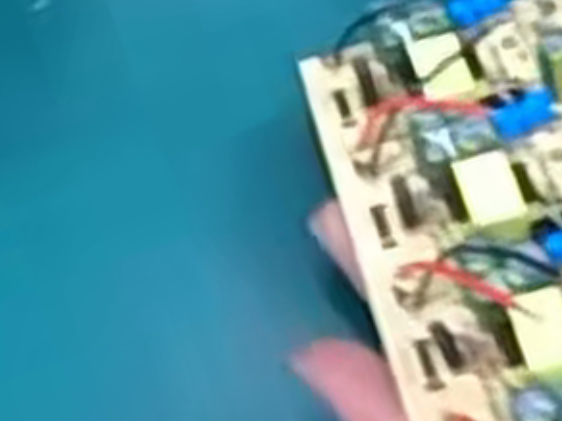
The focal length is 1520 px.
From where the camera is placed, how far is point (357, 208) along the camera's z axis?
0.30 m

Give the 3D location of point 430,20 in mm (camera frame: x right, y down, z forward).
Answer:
(31, -40, 319)

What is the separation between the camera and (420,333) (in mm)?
281

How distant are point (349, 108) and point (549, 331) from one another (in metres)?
0.08

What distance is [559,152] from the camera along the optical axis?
30.3 centimetres

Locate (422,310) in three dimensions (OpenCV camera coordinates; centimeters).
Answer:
(2.6, 1.9, 28.3)

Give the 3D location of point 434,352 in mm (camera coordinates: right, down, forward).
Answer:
(28, 26, 277)

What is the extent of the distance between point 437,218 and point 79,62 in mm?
137

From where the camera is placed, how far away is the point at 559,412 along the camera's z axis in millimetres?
250

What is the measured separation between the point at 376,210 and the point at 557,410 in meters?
0.07

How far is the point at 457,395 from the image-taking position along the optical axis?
27.0cm

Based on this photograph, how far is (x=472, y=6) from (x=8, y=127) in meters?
0.14

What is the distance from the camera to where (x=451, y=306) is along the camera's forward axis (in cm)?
28.1

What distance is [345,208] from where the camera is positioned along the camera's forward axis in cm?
30.6

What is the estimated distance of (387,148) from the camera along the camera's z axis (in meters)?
0.31

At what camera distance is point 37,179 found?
0.40 m
